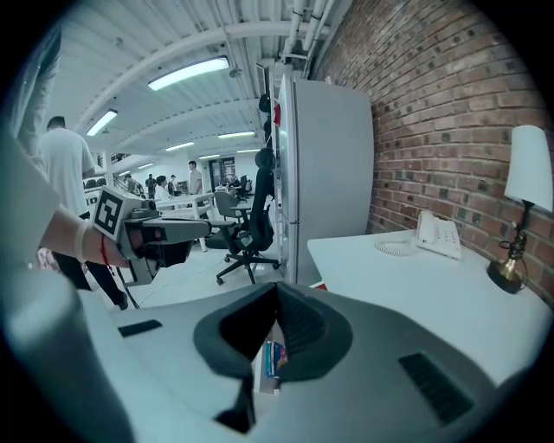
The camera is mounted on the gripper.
In three-dimensional space, how far apart are the surface at (261, 133) and the surface at (260, 121)?
A. 0.29 m
B. 0.48 m
Answer: B
distance from camera to the surface at (184, 281)?
A. 1.11 m
B. 0.55 m
Answer: A
What's the distance to the surface at (234, 183) from the camera position?
A. 17.29 m
B. 8.39 m
C. 4.07 m
D. 35.65 m
Answer: C
Is the distance from the camera to the surface at (261, 133) greater than the distance to the surface at (260, 121)?
A. No
B. Yes
Answer: B
Please tell me the depth of the surface at (224, 170) as seen from the camera.
A. 9.55 m
B. 2.53 m
C. 3.94 m
D. 6.13 m
Answer: C
What's the range from the camera to the surface at (192, 134)?
A. 5.12 m
B. 3.26 m
C. 8.05 m
D. 12.64 m
Answer: B
